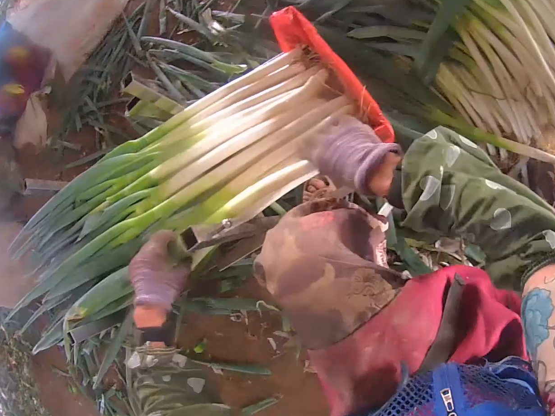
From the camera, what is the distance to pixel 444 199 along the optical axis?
24.7 cm

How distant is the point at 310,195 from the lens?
2.218 ft

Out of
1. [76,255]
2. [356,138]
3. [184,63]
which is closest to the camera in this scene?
[356,138]

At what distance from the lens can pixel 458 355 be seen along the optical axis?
10.30 inches

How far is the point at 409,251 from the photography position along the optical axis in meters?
0.63

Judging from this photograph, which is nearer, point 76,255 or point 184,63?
point 76,255

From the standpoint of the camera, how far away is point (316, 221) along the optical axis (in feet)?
0.99

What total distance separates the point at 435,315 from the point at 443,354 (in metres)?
0.06

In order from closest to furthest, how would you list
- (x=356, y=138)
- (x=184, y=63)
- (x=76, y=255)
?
(x=356, y=138), (x=76, y=255), (x=184, y=63)

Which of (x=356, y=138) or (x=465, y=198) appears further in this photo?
(x=356, y=138)

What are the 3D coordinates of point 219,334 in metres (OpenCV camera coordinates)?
(-0.188, 0.397, 0.800)

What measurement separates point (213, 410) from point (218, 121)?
1.492 ft

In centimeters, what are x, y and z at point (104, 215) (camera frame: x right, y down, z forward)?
(-34.5, 1.5, 47.7)

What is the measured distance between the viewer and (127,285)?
42.2cm

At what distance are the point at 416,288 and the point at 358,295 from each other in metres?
0.09

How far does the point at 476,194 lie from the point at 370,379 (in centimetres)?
25.0

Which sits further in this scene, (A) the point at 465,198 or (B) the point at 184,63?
(B) the point at 184,63

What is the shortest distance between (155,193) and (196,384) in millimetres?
330

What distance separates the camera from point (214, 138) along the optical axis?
46.4 cm

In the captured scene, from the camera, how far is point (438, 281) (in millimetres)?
328

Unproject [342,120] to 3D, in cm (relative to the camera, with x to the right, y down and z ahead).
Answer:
(9.3, -12.7, 38.0)

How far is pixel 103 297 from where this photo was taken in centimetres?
42.2

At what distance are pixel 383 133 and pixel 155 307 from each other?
40.6 cm
